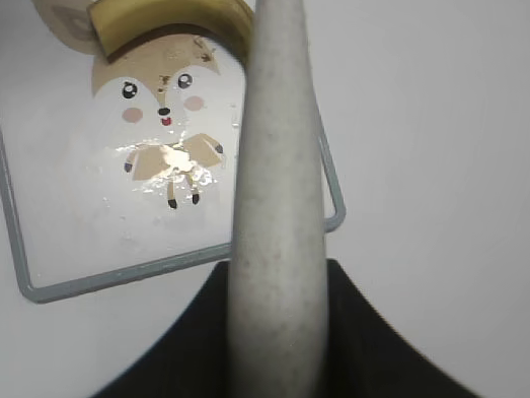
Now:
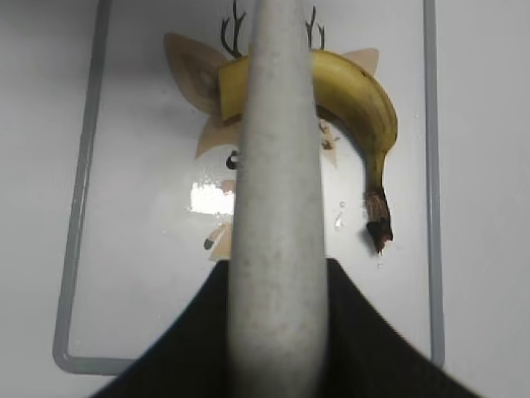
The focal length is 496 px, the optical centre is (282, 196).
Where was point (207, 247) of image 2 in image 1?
[127, 170]
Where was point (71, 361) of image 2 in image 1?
[36, 291]
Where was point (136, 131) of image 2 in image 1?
[30, 85]
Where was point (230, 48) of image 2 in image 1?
out of view
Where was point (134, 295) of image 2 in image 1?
[74, 225]
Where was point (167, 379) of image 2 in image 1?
on the gripper
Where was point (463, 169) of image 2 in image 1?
[325, 51]
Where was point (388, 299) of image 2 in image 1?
hidden
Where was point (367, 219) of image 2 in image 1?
hidden
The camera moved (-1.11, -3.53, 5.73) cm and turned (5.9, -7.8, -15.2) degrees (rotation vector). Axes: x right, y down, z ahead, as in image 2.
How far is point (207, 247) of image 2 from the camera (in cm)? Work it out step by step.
Match in image 1: (127, 170)
Lens distortion: small
Without the rotation = (127, 170) rotated by (-5.9, 7.8, 15.2) degrees = (203, 191)
Parallax in y = 191 − 247 = -56 px
Pixels from centre = 191 − 196 = -5 px
Depth = (focal length × move down − pixels from centre × move ahead) / parallax = (496 × (-3.53) − (-5) × 5.73) / (-56) = (-1750.88 − (-28.65)) / (-56) = -1722.23 / (-56) = 30.8 cm
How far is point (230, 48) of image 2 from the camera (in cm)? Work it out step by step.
Match in image 1: out of view, so can't triangulate
Estimated depth ≈ 33.4 cm
